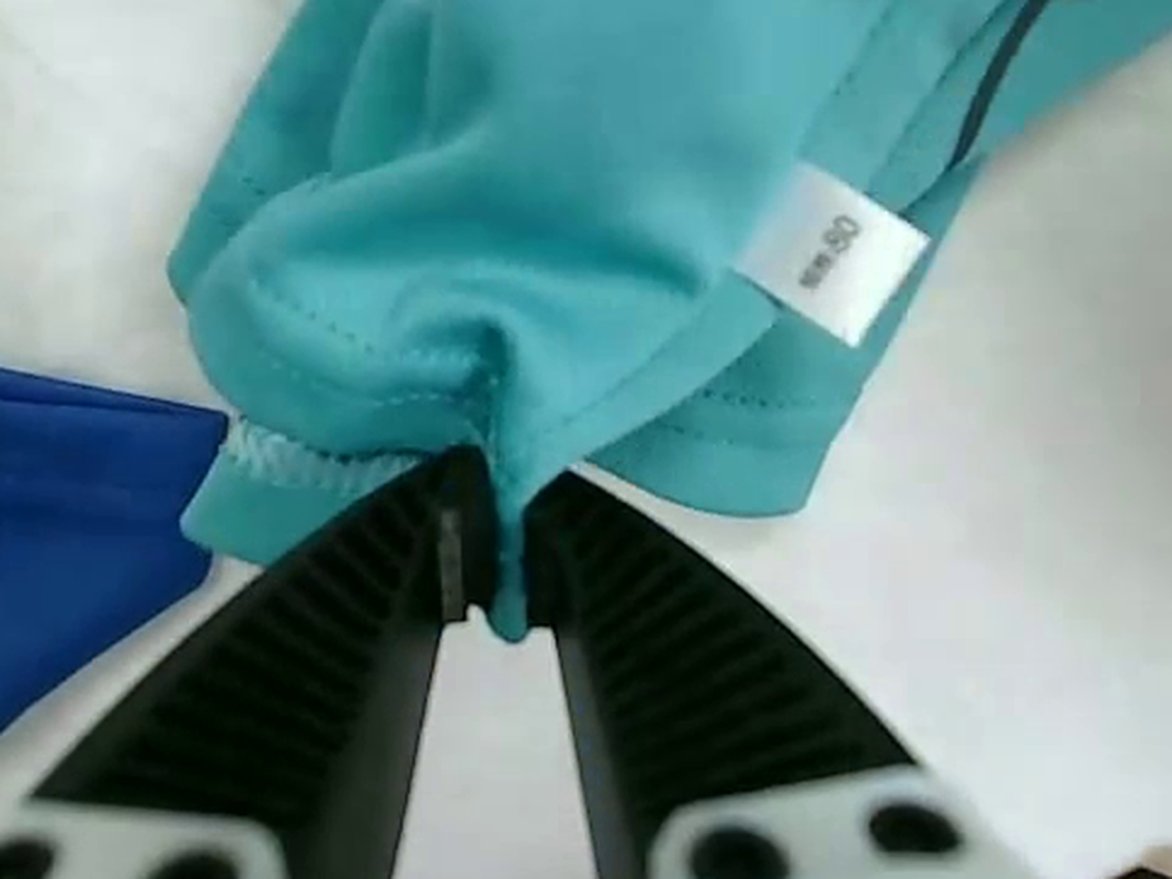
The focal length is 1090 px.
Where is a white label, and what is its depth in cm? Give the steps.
Location: (862, 256)
Opposite edges: (796, 312), (867, 199)
Size in the image = √((867 − 796)² + (312 − 199)²) = 133 px
Physical size ≈ 1.6 cm
Depth = focal length × physical size / size in the image = 1090 × 1.6 / 133 = 13.1 cm
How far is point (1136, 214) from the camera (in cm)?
15.2
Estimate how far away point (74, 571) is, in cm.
17.2
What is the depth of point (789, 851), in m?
0.07
